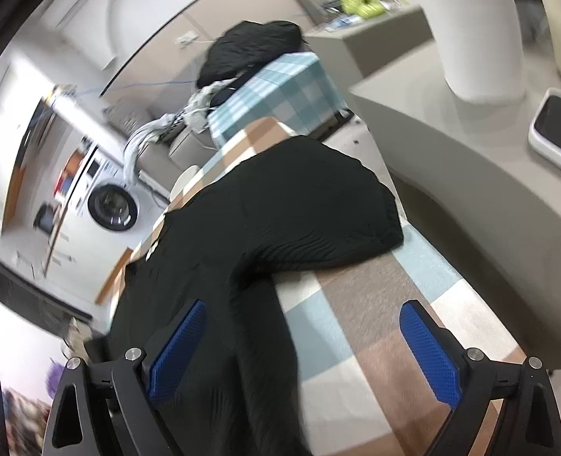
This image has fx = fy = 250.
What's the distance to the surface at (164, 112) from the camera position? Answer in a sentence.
The surface at (164, 112) lies at roughly 212.7 cm from the camera.

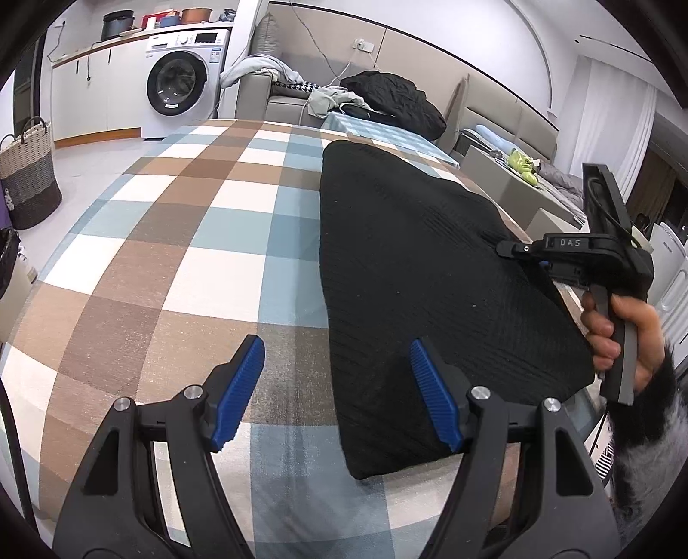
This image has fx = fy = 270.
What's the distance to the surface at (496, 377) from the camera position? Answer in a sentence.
The surface at (496, 377) lies at roughly 14.5 cm from the camera.

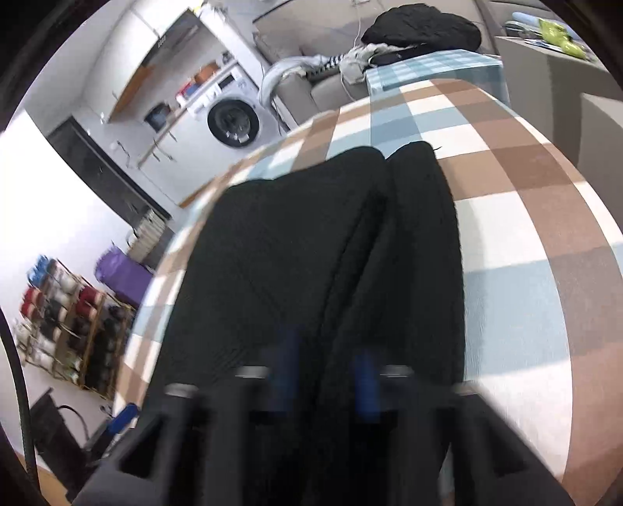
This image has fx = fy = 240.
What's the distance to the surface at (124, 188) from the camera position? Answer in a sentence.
The surface at (124, 188) lies at roughly 239.3 cm from the camera.

